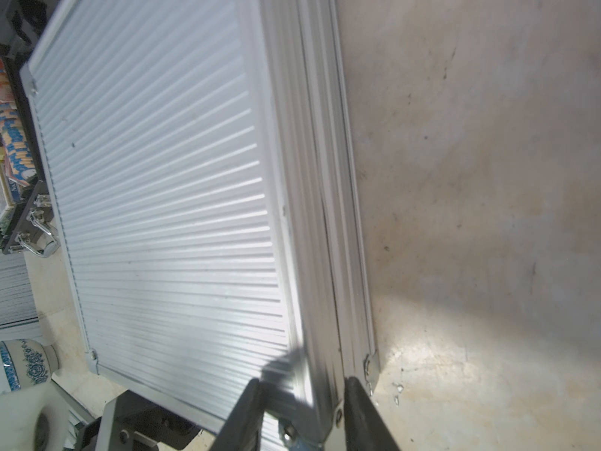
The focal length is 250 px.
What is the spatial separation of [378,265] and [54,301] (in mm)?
574

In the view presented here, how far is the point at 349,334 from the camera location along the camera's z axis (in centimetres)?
9.7

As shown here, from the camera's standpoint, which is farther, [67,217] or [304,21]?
[67,217]

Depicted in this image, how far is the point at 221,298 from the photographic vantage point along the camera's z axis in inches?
3.69

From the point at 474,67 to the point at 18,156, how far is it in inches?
17.60

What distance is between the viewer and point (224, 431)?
0.066 m

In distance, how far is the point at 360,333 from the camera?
0.350 ft

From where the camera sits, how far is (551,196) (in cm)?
8.6

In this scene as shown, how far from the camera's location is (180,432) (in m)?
0.186

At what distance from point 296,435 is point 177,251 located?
7.7 cm

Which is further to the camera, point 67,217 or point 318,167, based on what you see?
point 67,217

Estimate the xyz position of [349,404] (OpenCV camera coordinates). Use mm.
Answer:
(16, 53, 78)

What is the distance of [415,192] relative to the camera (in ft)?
0.358

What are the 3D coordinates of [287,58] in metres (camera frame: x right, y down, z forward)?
(-0.004, -0.047, 0.078)

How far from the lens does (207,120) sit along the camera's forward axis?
0.087 m

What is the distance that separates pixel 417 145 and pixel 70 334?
1.863ft

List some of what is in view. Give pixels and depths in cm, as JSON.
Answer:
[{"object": "blue-and-white bowl", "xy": [25, 363], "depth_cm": 43.6}]

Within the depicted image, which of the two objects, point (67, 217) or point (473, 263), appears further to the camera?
point (67, 217)
